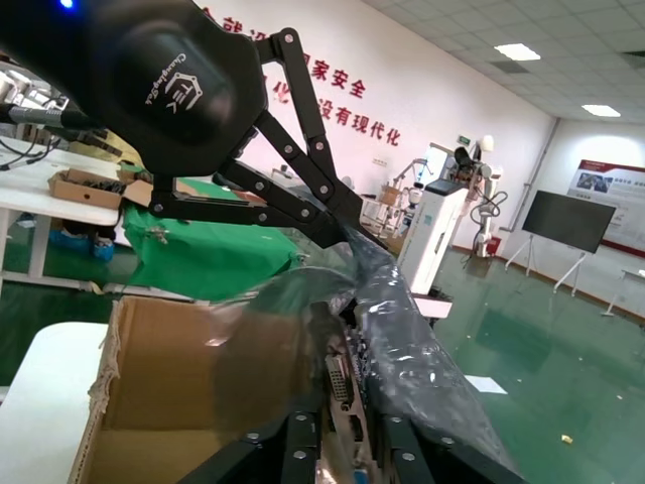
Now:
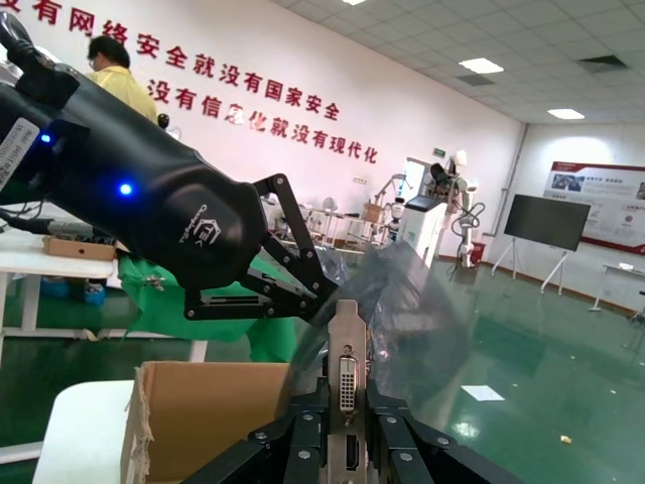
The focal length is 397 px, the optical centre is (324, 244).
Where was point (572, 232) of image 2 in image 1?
[593, 234]
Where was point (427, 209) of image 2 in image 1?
[447, 193]
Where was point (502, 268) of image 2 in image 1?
[516, 264]
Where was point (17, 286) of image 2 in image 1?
[30, 235]
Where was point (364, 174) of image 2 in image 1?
[384, 156]
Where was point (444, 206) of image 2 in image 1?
[465, 192]
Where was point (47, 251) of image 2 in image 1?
[52, 193]
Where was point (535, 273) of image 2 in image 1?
[549, 273]
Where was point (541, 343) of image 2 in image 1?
[549, 342]
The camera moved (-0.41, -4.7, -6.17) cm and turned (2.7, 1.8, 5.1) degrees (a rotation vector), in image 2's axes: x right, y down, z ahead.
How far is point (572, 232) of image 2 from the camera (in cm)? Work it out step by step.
Match in image 1: (593, 234)
Lens distortion: small
Corrected for the turn = (593, 234) rotated by (-2.7, -1.8, -5.1) degrees = (574, 230)
Disparity in x = 574 - 572 = 2 px, too small to triangulate
Depth by eye: about 656.6 cm
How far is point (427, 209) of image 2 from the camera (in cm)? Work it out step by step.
Match in image 1: (447, 193)
Lens distortion: small
Corrected for the turn = (447, 193) rotated by (-2.7, -1.8, -5.1) degrees = (429, 202)
Disparity in y = 202 - 209 = -7 px, too small to triangulate
Depth by eye: about 319.0 cm
